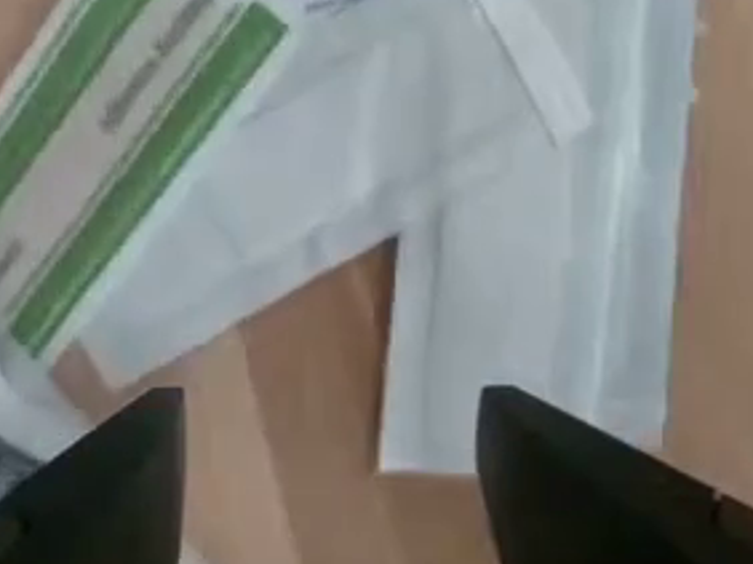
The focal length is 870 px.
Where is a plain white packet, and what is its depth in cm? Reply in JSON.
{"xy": [433, 73], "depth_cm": 13.8}
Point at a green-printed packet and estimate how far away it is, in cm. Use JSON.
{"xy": [158, 52], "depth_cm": 14.0}
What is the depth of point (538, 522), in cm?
8.7
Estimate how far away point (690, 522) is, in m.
0.069
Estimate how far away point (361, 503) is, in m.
0.147
